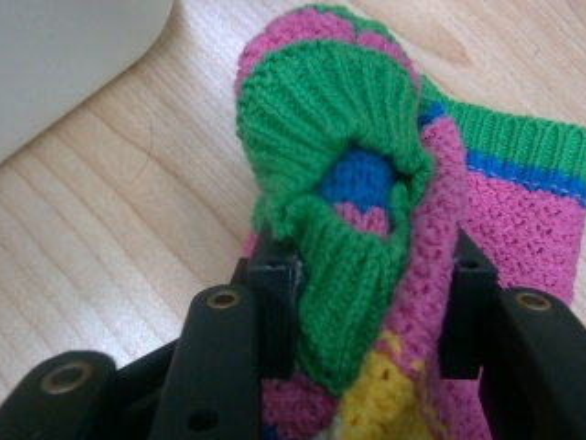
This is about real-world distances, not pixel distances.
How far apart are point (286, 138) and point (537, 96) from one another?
0.339ft

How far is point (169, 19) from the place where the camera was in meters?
0.123

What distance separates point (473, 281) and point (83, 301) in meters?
0.097

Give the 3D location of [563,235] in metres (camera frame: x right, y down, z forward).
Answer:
(0.066, 0.004, 0.094)

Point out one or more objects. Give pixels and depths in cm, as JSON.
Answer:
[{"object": "knitted sock", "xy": [403, 211], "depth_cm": 8.2}]

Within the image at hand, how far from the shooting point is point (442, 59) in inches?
5.18

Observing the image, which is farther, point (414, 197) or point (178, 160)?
point (178, 160)

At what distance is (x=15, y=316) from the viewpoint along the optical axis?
0.350ft

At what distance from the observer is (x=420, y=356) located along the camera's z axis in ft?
0.228

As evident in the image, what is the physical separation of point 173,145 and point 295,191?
0.172 feet

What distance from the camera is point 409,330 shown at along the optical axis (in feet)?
0.232

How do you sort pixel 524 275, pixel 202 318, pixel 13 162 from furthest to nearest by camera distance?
pixel 13 162 → pixel 524 275 → pixel 202 318

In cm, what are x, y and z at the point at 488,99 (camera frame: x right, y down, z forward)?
(6.6, -4.1, 13.1)

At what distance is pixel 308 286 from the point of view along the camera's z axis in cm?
8.0

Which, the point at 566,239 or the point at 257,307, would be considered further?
the point at 566,239

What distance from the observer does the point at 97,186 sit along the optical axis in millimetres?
114

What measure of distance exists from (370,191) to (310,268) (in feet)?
0.065

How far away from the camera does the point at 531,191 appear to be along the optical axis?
0.097 m
